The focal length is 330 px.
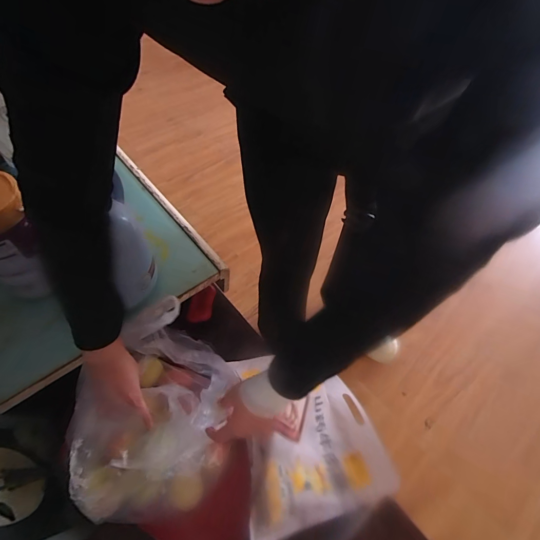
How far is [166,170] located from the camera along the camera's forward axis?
5.055ft

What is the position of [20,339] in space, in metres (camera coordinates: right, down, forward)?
(-0.448, 0.124, 0.586)

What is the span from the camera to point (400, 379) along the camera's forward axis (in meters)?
1.185

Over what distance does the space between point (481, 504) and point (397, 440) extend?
0.267m

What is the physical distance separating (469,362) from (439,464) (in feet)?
1.281

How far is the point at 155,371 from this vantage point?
65.4 centimetres

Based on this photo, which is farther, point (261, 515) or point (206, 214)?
point (206, 214)

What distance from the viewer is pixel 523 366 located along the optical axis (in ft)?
4.026

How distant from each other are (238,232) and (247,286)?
0.277m

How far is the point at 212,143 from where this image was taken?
172.9 cm

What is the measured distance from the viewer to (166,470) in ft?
1.704

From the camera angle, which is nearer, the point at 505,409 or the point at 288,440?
the point at 288,440

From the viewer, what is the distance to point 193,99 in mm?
1765

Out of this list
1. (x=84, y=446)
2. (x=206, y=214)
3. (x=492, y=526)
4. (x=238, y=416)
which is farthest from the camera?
(x=206, y=214)

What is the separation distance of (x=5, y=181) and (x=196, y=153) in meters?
1.272

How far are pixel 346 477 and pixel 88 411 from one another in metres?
0.471

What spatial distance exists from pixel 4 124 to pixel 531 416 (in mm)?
1706

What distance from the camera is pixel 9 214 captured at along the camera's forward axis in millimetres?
493

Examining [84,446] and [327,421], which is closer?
[84,446]

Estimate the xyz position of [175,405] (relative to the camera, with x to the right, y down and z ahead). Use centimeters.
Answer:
(-16.4, 23.7, 57.0)

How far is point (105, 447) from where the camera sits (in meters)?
0.492

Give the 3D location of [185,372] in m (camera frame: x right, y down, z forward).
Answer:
(-0.171, 0.208, 0.659)

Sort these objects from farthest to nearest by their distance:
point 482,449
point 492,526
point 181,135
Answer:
point 181,135, point 482,449, point 492,526
